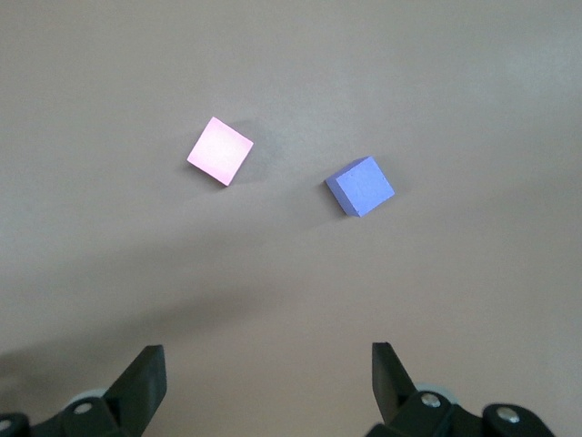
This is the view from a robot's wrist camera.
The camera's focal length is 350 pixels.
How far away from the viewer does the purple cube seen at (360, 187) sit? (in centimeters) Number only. 46.2
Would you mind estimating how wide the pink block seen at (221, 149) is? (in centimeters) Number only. 5.9
